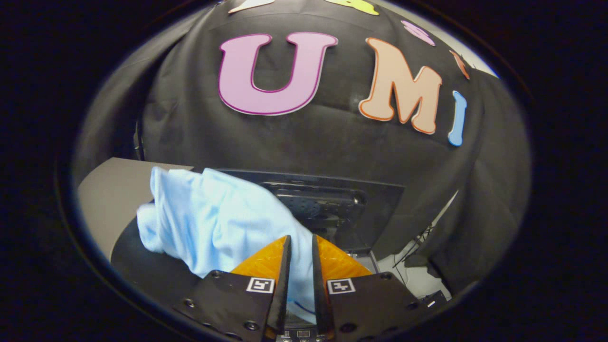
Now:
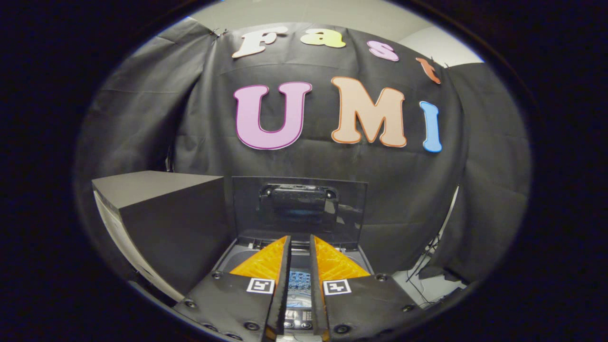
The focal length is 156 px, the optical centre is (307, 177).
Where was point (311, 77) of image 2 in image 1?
[336, 32]
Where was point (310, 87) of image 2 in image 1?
[335, 41]
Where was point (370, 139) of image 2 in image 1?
[402, 119]
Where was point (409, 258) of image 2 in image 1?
[401, 245]
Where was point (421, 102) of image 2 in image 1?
[454, 92]
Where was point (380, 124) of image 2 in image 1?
[415, 104]
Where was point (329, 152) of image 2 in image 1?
[349, 126]
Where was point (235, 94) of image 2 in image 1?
[223, 46]
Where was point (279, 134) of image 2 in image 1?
[281, 95]
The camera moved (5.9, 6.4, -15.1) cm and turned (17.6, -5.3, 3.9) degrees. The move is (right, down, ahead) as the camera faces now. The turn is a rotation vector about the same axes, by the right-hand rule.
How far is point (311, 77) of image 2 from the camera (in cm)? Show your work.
In image 1: (336, 32)
Lens distortion: too large to triangulate
Estimated depth ≈ 46.8 cm
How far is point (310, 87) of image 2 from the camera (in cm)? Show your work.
In image 1: (335, 41)
Lens distortion: too large to triangulate
Estimated depth ≈ 47.1 cm
